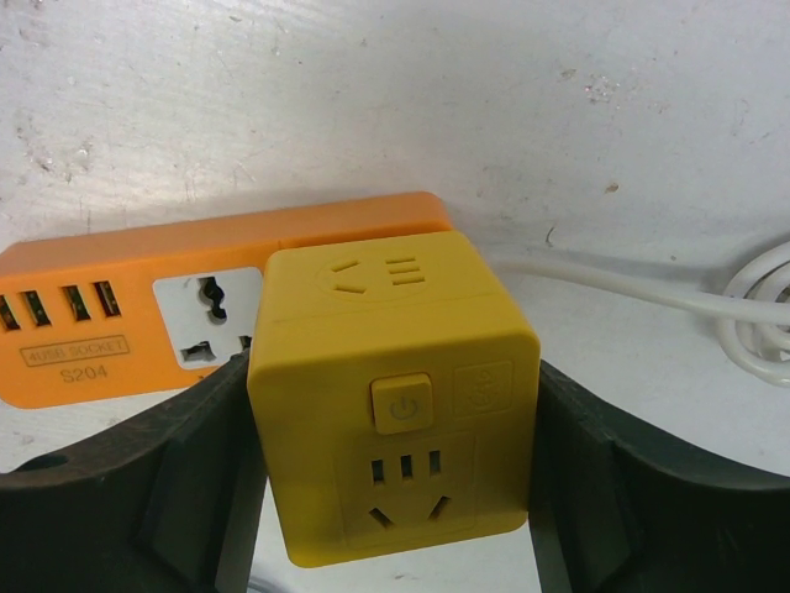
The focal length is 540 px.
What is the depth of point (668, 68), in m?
0.18
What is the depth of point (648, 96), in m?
0.19
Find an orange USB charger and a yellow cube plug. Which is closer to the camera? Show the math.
Orange USB charger: pixel (100, 315), depth ~ 16.8 cm
Yellow cube plug: pixel (394, 370), depth ~ 10.2 cm
Compare the depths: 10.2 < 16.8
Answer: yellow cube plug
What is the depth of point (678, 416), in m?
0.25
